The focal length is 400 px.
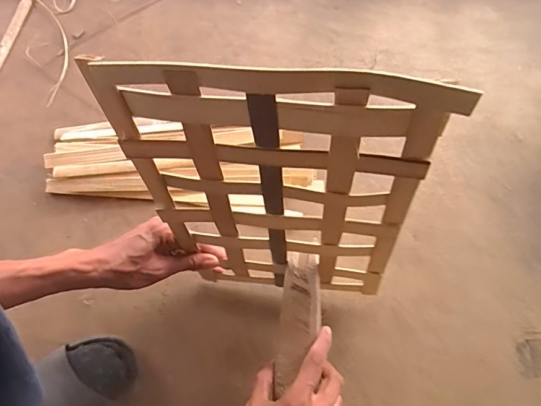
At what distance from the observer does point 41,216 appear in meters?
0.585

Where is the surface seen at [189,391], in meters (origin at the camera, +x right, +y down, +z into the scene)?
(-0.102, 0.239, 0.508)

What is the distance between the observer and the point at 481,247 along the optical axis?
552 millimetres

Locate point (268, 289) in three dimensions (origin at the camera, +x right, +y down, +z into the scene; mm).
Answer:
(-2, 115, 529)

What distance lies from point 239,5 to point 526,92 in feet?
1.598

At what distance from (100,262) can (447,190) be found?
18.06 inches

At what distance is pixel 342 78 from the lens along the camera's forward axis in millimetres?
226

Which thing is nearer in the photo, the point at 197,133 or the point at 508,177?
the point at 197,133

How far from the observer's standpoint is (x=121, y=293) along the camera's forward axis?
1.775ft

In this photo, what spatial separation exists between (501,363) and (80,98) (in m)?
0.707

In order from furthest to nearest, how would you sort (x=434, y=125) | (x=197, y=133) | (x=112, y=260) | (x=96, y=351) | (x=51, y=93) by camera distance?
1. (x=51, y=93)
2. (x=96, y=351)
3. (x=112, y=260)
4. (x=197, y=133)
5. (x=434, y=125)

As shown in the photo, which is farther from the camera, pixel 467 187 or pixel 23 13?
pixel 23 13

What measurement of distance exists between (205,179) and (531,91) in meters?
0.571

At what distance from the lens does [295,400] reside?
378mm

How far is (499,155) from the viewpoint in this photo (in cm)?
58.8

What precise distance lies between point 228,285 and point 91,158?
0.883ft

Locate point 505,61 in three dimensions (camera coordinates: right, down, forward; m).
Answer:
(0.375, -0.226, 0.640)

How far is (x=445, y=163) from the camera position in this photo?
56.8cm

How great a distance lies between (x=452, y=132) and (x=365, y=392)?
0.375m

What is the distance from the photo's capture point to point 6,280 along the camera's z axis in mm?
368

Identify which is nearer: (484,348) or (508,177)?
(484,348)

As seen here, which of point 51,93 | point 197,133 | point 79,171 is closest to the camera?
point 197,133

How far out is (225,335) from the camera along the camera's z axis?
525 millimetres
